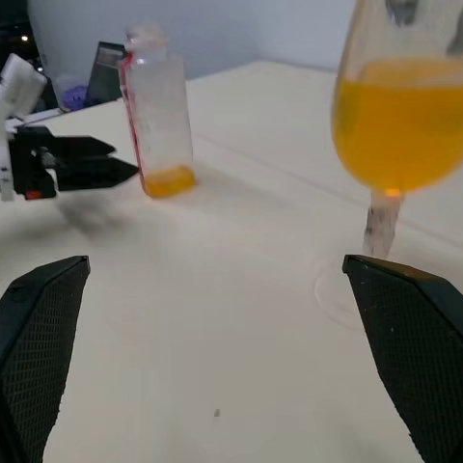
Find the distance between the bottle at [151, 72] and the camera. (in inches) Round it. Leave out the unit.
14
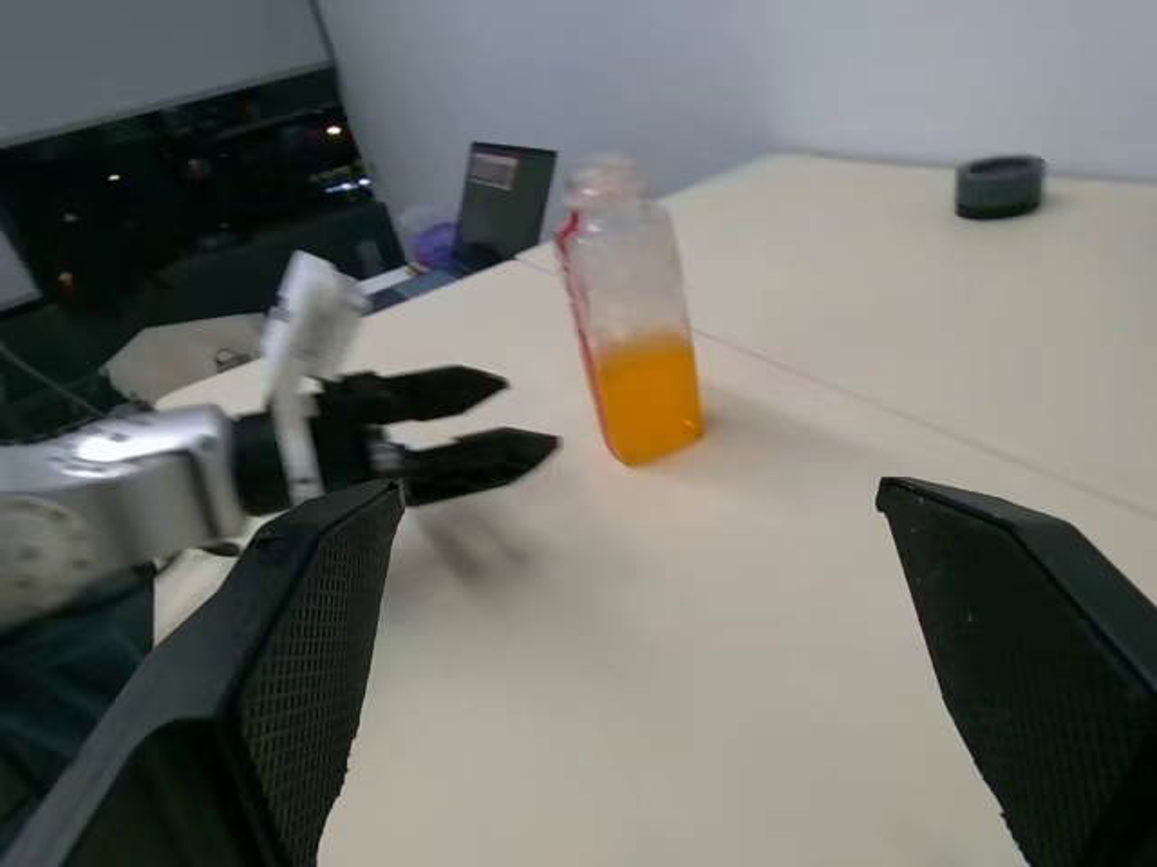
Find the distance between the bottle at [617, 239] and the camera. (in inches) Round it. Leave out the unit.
14
